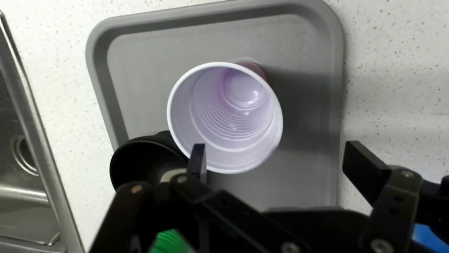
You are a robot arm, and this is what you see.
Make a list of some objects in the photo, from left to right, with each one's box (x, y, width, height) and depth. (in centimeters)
- stainless steel sink: [0, 12, 84, 241]; 61.9 cm
- gray tray: [86, 0, 257, 210]; 32.8 cm
- black bowl: [110, 130, 78, 60]; 34.1 cm
- white plastic cup: [167, 62, 116, 112]; 31.3 cm

